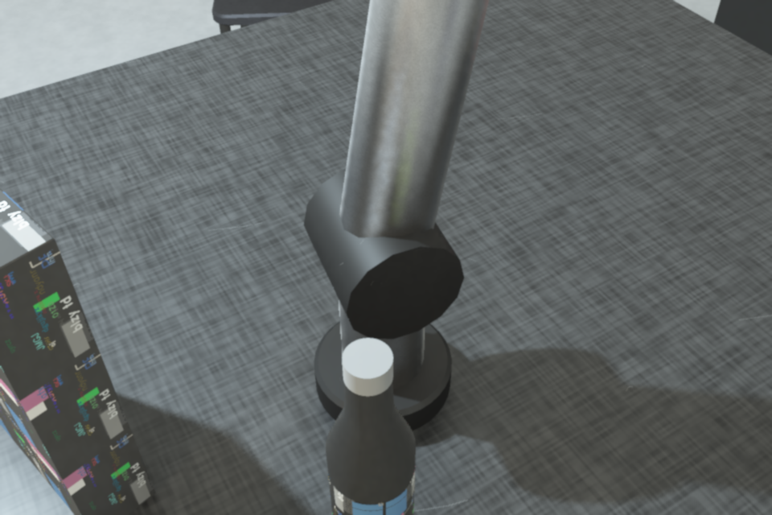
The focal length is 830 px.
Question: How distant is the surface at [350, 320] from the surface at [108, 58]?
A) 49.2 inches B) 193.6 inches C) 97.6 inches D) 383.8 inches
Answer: C

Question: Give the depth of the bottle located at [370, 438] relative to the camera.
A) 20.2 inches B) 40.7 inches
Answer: A

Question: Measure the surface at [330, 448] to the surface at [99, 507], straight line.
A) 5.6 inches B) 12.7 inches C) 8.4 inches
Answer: C

